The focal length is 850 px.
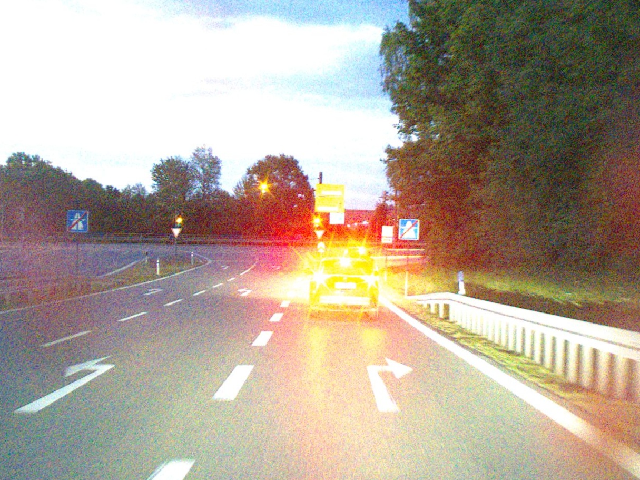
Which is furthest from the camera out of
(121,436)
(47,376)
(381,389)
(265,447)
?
(47,376)

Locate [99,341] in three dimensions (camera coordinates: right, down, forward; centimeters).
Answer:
(-412, 182, 1630)

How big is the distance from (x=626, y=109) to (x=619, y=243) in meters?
3.65

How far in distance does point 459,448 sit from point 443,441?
0.89 ft

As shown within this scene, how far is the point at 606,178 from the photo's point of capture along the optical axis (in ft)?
55.2

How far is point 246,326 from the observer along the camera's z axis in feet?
65.8

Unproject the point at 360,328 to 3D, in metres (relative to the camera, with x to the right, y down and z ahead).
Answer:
(0.94, 1.98, 19.89)

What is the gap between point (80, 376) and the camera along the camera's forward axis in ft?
38.0

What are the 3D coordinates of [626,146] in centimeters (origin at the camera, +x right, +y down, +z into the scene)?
(598, -174, 1627)

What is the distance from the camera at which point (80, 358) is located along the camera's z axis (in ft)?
45.0

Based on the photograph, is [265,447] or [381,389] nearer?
[265,447]

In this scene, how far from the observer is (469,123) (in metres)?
37.5

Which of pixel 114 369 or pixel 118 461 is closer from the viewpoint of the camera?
pixel 118 461

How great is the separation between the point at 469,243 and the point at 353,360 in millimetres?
24374

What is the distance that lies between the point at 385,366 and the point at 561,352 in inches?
107

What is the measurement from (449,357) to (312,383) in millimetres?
3934

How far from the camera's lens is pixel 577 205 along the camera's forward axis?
20.3 metres

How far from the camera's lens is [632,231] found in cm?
1827

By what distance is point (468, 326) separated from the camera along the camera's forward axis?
68.8 feet

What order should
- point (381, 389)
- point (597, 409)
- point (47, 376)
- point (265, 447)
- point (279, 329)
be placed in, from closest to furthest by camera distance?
1. point (265, 447)
2. point (597, 409)
3. point (381, 389)
4. point (47, 376)
5. point (279, 329)

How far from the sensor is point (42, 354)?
1421 cm

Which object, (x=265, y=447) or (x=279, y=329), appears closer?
(x=265, y=447)

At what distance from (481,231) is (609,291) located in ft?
66.0
